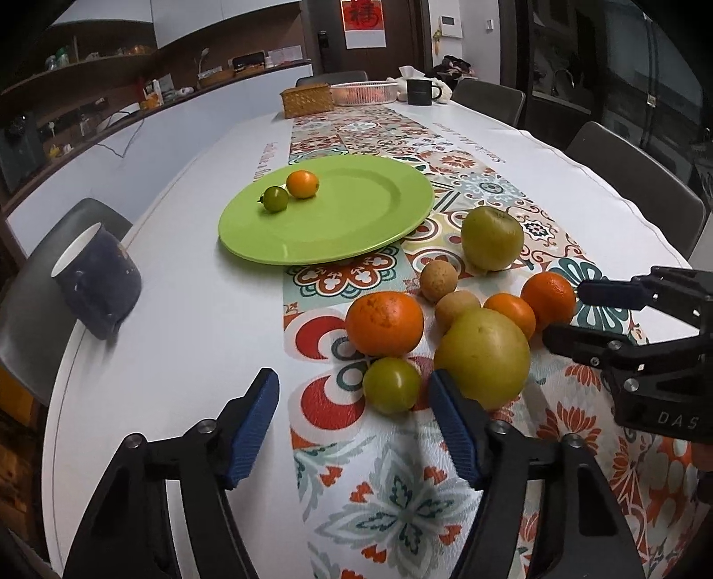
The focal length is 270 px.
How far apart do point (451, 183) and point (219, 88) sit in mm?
1888

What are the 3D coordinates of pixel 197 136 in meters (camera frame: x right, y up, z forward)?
(-1.097, 1.165, 1.432)

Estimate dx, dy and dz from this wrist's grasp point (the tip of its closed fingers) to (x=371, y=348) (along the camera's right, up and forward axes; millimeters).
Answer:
(9, 12, 5)

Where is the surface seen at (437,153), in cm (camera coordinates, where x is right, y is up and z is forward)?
(13.2, 23.4, 37.0)

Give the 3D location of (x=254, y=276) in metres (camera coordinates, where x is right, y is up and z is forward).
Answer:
(-0.083, 0.022, 0.217)

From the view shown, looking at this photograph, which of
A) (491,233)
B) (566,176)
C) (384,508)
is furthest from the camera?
(566,176)

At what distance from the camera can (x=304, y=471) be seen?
0.119m

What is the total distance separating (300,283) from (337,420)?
108mm

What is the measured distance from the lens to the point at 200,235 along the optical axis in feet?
0.916

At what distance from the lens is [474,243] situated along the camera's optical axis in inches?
6.92

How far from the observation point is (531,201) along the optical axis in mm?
265

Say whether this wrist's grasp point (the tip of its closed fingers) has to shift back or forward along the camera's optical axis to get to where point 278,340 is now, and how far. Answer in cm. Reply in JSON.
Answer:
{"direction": "forward", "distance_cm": 4.3}

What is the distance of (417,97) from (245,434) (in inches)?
38.21

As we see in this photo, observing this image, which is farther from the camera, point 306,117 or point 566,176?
point 306,117

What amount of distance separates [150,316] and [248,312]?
0.363 ft

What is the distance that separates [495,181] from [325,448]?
0.352m

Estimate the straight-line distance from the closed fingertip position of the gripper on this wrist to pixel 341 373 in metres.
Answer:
0.026

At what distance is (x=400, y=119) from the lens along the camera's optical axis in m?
0.552

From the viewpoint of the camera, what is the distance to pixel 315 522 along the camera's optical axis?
3.94 inches

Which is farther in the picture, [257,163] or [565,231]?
[257,163]

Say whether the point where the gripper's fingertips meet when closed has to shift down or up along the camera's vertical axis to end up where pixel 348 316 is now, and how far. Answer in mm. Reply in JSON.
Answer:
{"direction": "up", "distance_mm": 28}

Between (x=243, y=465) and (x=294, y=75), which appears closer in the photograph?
(x=243, y=465)

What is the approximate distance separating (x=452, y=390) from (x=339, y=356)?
0.080 m

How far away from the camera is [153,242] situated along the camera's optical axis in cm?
29.4

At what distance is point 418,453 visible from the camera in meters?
0.120

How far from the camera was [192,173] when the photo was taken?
1.560ft

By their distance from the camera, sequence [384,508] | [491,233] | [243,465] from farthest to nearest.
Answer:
[491,233]
[384,508]
[243,465]
